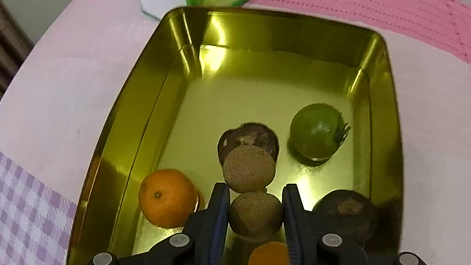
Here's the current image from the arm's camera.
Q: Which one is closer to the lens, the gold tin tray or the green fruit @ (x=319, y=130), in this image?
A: the green fruit
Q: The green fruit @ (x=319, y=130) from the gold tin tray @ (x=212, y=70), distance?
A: about 4.3 inches
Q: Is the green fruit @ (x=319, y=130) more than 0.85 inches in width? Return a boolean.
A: true
